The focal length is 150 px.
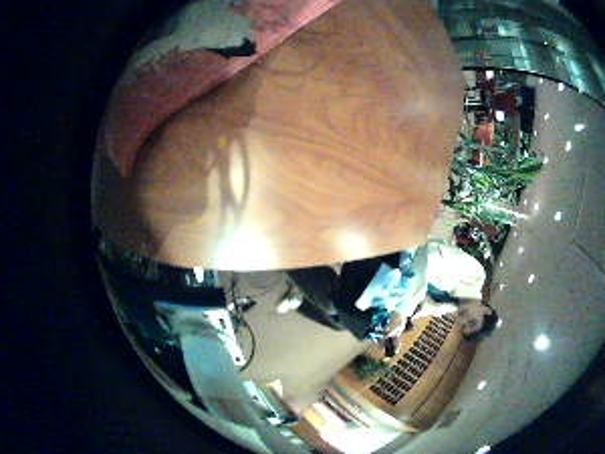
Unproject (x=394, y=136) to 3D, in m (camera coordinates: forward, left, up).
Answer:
(0.147, -0.112, 0.118)

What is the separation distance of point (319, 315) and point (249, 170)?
1.064 metres

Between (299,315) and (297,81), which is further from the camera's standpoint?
(299,315)

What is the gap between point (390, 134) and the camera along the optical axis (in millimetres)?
143

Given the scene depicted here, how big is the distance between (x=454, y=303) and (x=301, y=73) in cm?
105.0

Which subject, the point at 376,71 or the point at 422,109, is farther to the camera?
the point at 422,109

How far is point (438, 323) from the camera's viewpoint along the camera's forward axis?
3081 millimetres

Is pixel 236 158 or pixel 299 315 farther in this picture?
pixel 299 315

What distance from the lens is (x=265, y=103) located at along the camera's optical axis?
0.093 m

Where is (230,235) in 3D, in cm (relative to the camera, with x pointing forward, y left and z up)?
(12.9, 6.0, -0.8)

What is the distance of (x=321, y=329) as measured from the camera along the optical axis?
166.9cm

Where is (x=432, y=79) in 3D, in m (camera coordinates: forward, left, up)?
(0.116, -0.207, 0.266)

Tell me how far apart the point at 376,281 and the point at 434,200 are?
0.966 ft

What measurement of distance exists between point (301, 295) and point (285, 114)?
3.962 feet

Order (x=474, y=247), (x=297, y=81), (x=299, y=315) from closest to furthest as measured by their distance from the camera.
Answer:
(x=297, y=81) < (x=299, y=315) < (x=474, y=247)

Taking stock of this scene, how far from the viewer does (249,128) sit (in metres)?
0.099

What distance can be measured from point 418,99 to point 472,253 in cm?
671.5

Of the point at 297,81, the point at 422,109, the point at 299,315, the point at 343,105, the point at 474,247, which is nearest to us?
the point at 297,81

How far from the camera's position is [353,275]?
59.1 centimetres

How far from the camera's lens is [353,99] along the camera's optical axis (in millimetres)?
110

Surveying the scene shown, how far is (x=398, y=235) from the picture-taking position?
9.68 inches

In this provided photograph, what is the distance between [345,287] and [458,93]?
0.779m

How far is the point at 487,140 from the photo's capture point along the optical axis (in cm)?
133.7
